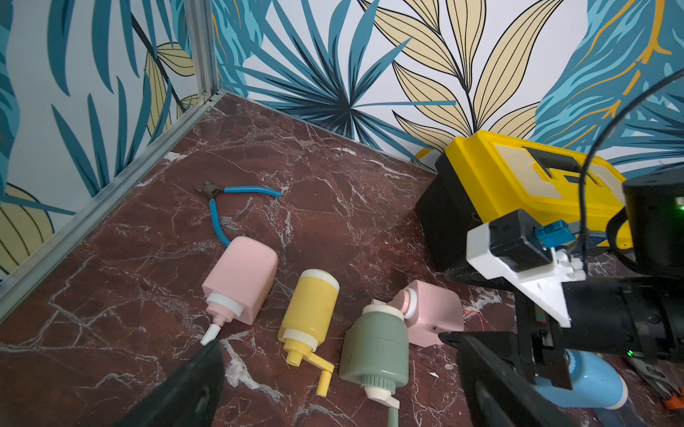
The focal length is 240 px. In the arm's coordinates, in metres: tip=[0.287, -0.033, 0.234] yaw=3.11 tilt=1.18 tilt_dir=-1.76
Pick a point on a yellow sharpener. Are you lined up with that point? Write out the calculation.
Yellow sharpener: at (302, 332)
Where the gripper would land, going straight down: (271, 394)
Offset right in the picture ~ 0.013 m
Offset up in the picture ~ 0.040 m
Picture right, in the arm's axes = (cos(yaw), sin(yaw)) = (cos(3.11), sin(3.11)) = (-1.000, 0.032)
Picture up, in the arm's axes = (-sin(yaw), cos(yaw)) = (-0.032, -1.000)
Move = offset right * picture right + offset up * picture up = 0.013 * (-1.000, 0.032) + 0.040 * (-0.032, -1.000) = (-0.014, -0.040) m
New position = tip + move = (0.287, -0.033) + (-0.014, -0.040) = (0.273, -0.073) m
Distance to move = sqrt((-0.014)**2 + (-0.040)**2) = 0.042 m
Lined up (within 0.02 m)? 0.042 >= 0.02, so no
